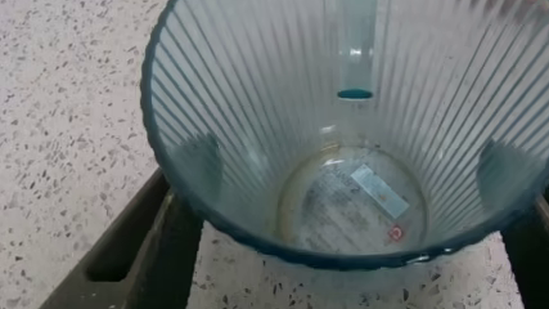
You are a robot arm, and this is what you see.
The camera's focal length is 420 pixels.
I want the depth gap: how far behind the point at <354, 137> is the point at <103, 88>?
63 mm
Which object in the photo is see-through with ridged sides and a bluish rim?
It is a clear, ribbed container, like a cup or tumbler.
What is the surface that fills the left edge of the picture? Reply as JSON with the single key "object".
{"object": "speckled countertop"}
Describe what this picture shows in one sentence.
A see-through, blue-tinted ribbed container sits between dark gripper fingers above a white speckled surface, with a label visible at its base.
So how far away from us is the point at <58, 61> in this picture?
246 mm
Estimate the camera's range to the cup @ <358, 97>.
158 mm
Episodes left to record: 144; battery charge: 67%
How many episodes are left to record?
There are 144 episodes left to record.
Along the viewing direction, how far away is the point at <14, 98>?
239 mm
